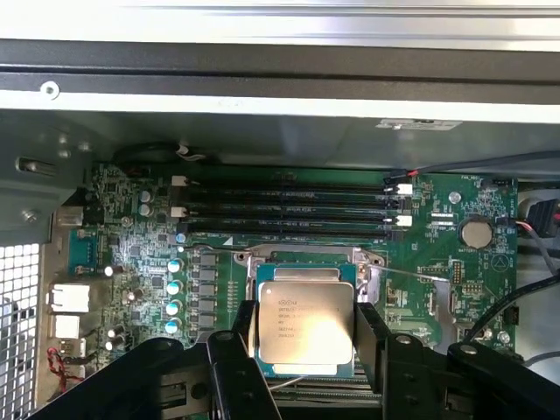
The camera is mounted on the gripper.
### Depth of the spot at (274, 127) from the viewer in cm? Answer in a sentence.
It's about 15.0 cm away.

### Tell me the distance between the spot at (274, 127) and the spot at (74, 315). (in cm) Tell me briefly.
About 17.7 cm.

### Determine the distance from the spot at (430, 233) to the spot at (143, 163). (in cm) Tell me briefly.
Around 20.8 cm, point to point.

### Determine the distance from the spot at (370, 351) to the spot at (362, 139). (in cm) Tell me briefly.
approx 9.5 cm

### What is the depth value of the spot at (143, 163) in cm? Answer in a sentence.
I'd say 24.5 cm.

